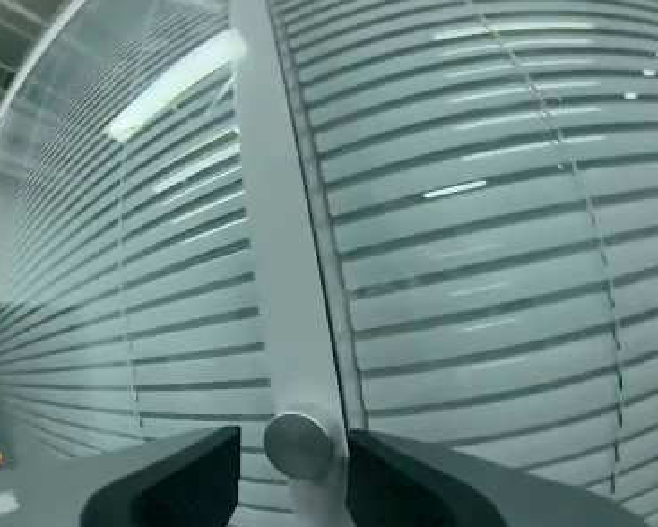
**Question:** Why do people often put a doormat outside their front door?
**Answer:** It lets people wipe dirt and water off their shoes before they come inside.

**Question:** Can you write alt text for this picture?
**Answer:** Two dark gripper fingers sit on either side of a round metal knob, in front of glass with blinds behind it.

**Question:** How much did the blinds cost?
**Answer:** Can't tell from the photo

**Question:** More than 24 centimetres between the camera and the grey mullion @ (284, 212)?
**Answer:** No

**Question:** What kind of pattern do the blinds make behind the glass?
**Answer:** Horizontal stripes

